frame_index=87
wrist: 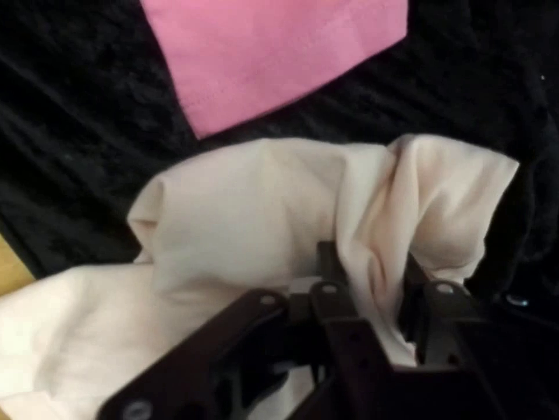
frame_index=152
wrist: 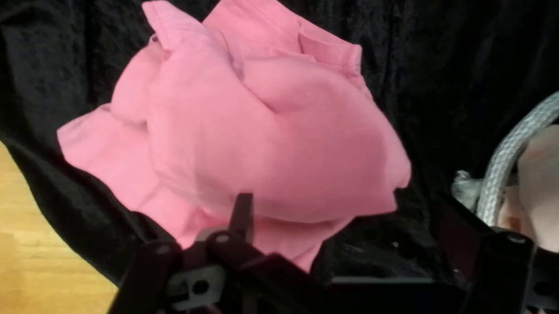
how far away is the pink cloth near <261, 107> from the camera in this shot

16.2 cm

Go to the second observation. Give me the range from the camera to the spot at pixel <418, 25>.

22.2 cm

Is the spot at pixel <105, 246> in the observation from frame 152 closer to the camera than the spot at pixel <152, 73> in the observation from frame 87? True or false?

False

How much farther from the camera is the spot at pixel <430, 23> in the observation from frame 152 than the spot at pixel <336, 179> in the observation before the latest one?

7.3 cm

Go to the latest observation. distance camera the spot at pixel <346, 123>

15.3 cm

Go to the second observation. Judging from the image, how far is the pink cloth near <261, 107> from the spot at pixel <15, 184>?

21.1 cm

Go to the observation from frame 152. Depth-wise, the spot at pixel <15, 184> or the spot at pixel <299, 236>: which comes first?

The spot at pixel <299, 236>

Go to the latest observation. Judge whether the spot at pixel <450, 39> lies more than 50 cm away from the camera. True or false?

False

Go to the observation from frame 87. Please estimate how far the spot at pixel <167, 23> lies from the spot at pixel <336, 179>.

8.0 cm

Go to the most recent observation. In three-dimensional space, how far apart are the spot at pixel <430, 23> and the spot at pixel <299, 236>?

16.5 cm

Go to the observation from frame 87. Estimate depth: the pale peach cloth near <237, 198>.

15.0 cm

